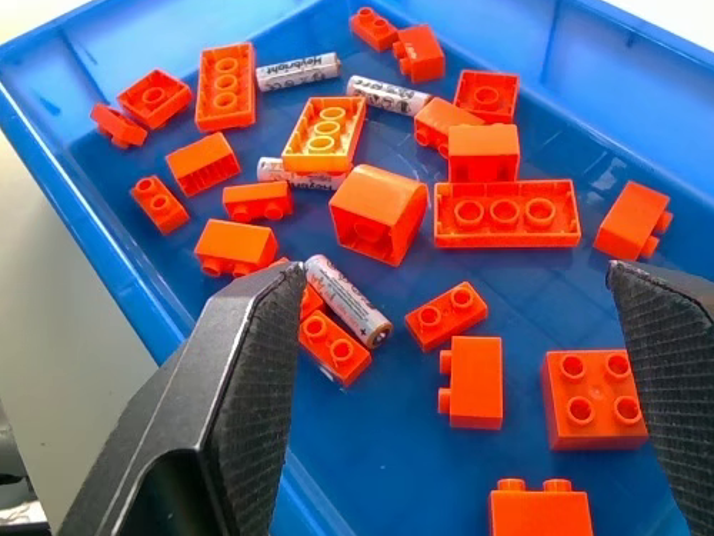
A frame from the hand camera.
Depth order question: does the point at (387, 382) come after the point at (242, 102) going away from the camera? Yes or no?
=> no
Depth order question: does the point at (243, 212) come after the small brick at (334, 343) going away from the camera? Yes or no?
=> yes
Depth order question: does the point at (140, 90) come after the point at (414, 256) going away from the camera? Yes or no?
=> yes
